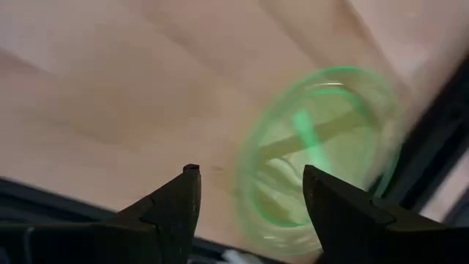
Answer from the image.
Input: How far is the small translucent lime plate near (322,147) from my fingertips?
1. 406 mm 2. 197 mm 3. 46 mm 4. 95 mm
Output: 4
